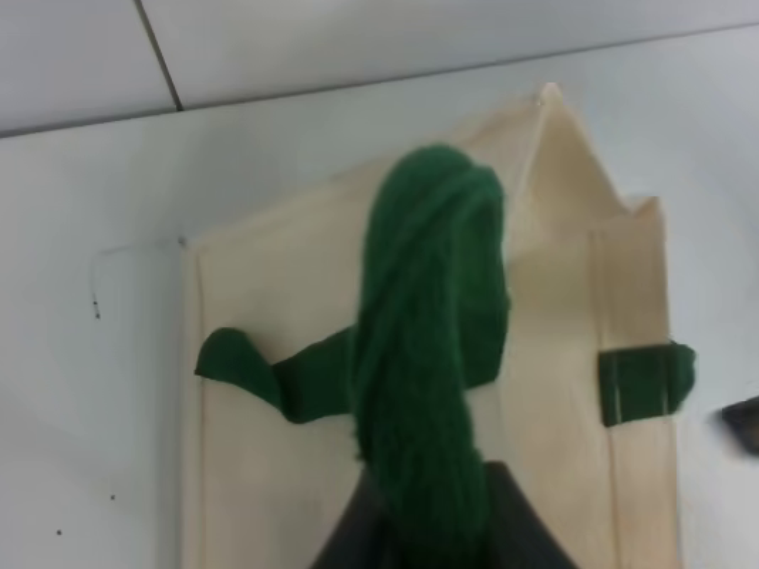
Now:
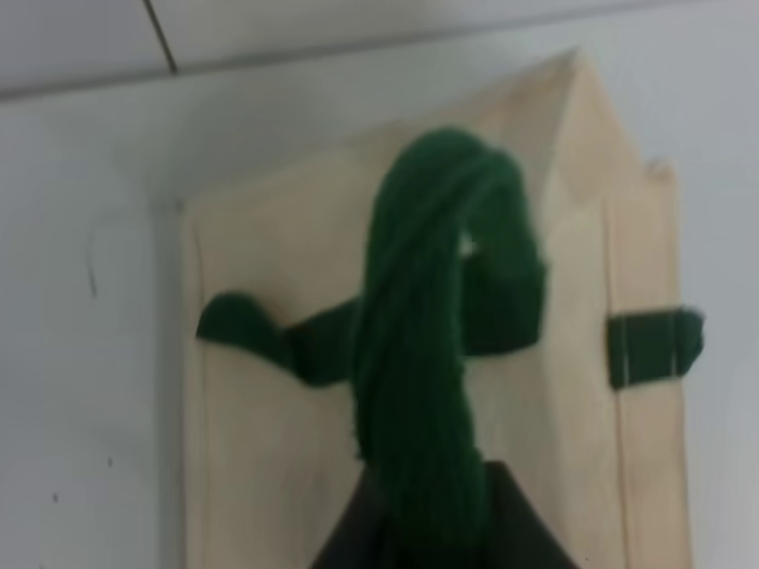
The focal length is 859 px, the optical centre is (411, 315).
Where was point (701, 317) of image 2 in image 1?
[692, 353]
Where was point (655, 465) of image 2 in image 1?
[651, 501]
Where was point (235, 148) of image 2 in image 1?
[236, 184]
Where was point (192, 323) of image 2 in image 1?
[191, 361]
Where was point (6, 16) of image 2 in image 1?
[13, 55]
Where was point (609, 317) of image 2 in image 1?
[599, 354]
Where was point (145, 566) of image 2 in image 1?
out of view
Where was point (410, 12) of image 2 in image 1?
[409, 53]
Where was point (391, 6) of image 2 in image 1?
[391, 48]
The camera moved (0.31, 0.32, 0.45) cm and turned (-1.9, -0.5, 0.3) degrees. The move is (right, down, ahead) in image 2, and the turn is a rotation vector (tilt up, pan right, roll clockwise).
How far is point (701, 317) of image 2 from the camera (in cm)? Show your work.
Match in image 1: (692, 353)
Lens distortion: small
With the camera's turn undone = (692, 353) rotated by (1.9, 0.5, -0.3) degrees = (700, 323)
Disparity in y = 323 − 317 = 6 px, too small to triangulate
Estimated depth ≈ 45.9 cm
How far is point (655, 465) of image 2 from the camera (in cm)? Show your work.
Match in image 1: (651, 501)
Lens distortion: small
With the camera's turn undone = (651, 501) rotated by (1.9, 0.5, -0.3) degrees = (658, 471)
Disparity in y = 471 − 465 = 6 px, too small to triangulate
Estimated depth ≈ 43.6 cm
